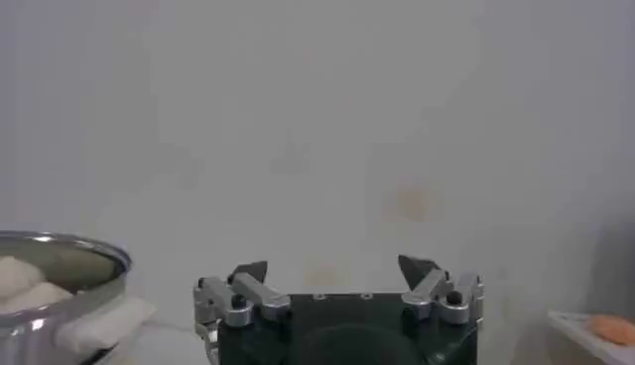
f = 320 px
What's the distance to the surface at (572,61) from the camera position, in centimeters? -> 59.3 centimeters
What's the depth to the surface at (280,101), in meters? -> 0.629 meters
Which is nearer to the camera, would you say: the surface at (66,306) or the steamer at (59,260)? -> The surface at (66,306)
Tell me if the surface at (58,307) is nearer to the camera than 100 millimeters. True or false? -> False
